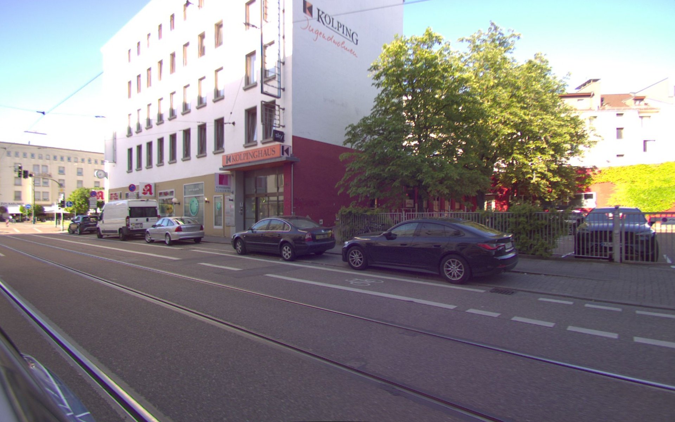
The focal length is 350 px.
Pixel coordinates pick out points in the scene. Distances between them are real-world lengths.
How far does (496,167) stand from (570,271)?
56.5ft

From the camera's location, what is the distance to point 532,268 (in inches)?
366

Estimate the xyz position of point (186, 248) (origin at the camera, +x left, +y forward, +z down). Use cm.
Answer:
(709, 1711, 183)

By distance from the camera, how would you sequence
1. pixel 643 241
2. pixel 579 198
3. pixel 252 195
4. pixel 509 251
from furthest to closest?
pixel 579 198
pixel 252 195
pixel 643 241
pixel 509 251

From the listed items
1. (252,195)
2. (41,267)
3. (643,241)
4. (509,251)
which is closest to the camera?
(509,251)

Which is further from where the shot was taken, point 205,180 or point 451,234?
point 205,180

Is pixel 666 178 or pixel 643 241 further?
pixel 666 178

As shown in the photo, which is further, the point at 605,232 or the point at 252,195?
the point at 252,195

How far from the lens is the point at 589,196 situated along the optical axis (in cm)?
3006

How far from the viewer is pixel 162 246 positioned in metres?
18.4

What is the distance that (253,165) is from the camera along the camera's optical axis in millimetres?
18124

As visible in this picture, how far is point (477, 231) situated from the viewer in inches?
307

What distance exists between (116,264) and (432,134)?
12.6 metres

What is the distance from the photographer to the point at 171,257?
1317 cm

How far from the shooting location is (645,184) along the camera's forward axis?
2752 centimetres

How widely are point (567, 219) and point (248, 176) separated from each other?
52.0ft

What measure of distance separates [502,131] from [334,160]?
1016 cm

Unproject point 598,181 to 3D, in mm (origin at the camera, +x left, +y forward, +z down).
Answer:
(-22449, 29541, -2291)

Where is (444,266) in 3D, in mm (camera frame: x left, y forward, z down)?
(-2614, 8169, 1283)

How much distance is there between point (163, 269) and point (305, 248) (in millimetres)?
4165

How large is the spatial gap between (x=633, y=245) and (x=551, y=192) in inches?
882

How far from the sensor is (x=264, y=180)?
72.9 ft

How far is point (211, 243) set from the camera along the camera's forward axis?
1856 centimetres
